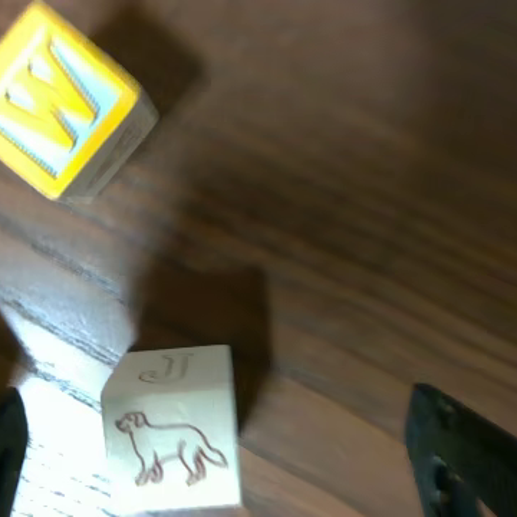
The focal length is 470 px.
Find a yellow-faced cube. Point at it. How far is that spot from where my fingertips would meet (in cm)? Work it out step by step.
Where the fingertips would meet: pixel (205, 427), depth ≈ 9.5 cm
Yellow-faced cube: pixel (53, 106), depth ≈ 9.7 cm
Forward = object depth - fingertip depth = 9.7 - 9.5 = 0.2 cm
Right of the fingertips ≈ -3.2 cm
Down from the fingertips ≈ -6.6 cm
Distance = sqrt(forward^2 + right^2 + down^2) = sqrt(0.2^2 + (-3.2)^2 + (-6.6)^2) = 7.3 cm
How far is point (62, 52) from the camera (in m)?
0.096
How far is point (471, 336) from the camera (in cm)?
13.1
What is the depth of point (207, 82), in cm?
12.5
